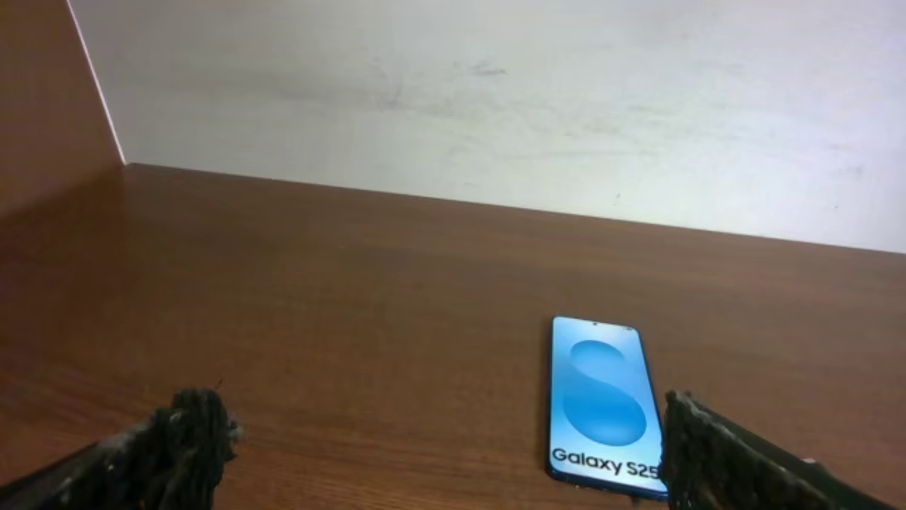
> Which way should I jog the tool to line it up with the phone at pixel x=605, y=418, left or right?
right
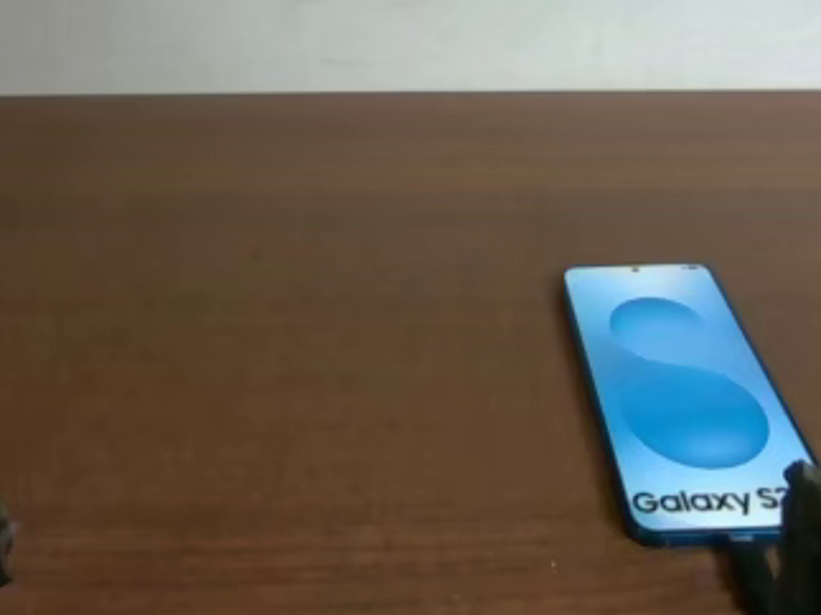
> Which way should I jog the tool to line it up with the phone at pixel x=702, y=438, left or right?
right
